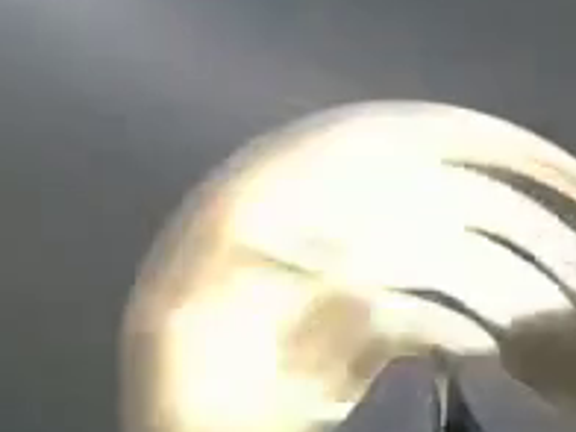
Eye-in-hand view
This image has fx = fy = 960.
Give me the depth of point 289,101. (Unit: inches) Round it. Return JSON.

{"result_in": 8}

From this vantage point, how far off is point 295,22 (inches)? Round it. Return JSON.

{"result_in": 8}

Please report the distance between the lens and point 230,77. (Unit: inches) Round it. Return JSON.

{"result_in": 8}

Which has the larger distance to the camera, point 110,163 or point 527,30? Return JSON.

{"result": "point 110,163"}

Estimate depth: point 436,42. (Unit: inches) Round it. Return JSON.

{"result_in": 8}

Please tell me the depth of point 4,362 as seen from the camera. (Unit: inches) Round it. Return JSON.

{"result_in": 9}

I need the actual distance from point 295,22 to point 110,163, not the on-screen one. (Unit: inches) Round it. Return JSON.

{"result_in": 2}

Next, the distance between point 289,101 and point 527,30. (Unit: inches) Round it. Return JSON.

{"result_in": 2}

